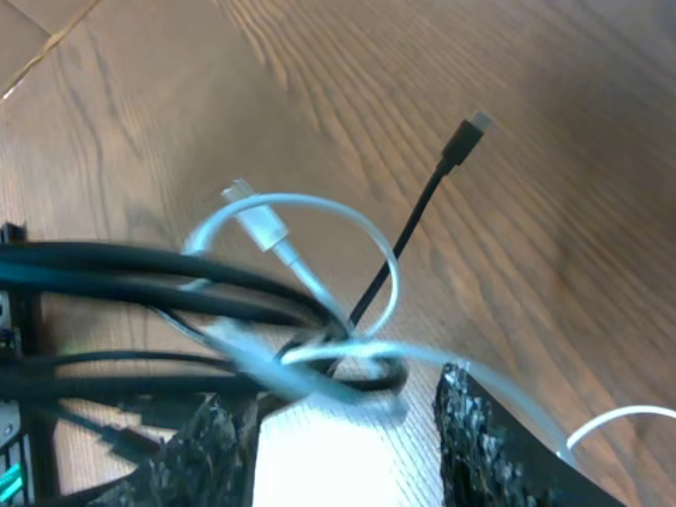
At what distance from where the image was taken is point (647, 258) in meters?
0.27

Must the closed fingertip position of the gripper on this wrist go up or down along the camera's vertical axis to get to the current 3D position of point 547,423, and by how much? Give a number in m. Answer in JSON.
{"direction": "down", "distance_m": 0.063}

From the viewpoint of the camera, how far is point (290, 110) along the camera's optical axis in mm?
451

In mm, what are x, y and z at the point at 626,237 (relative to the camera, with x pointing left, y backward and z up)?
(-175, -278, 10)

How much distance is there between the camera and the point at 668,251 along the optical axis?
265 millimetres

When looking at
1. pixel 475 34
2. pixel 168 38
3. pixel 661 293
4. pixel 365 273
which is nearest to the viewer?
pixel 661 293

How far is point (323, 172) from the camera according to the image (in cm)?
40.3

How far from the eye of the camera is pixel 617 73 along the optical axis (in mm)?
317

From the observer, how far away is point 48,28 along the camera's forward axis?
0.76m

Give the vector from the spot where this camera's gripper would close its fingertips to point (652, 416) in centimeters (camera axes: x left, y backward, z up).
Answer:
(-16.7, -14.6, -5.2)

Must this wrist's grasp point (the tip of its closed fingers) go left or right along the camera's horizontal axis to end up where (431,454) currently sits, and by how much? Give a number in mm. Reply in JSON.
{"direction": "right", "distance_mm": 58}

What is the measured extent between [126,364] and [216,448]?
410mm

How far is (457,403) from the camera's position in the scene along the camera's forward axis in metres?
0.08

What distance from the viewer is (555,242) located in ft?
0.97

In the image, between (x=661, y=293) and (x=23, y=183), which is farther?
(x=23, y=183)

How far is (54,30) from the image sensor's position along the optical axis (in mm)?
768

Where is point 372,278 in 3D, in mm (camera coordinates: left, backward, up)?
(-26, -344, -19)

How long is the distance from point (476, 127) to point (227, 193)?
0.783ft

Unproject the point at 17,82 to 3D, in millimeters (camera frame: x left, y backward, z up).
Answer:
(563, -790, 301)

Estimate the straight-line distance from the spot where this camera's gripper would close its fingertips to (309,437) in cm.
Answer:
24.6

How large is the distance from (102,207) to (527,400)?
49.3cm

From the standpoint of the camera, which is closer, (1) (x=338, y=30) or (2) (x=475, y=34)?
(2) (x=475, y=34)

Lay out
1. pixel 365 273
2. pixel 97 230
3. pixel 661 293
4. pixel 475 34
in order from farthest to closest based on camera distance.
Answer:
pixel 97 230 → pixel 475 34 → pixel 365 273 → pixel 661 293

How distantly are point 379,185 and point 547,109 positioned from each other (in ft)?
0.44

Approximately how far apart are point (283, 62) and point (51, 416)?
0.43 meters

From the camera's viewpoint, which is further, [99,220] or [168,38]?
[168,38]

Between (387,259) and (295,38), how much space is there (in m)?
0.29
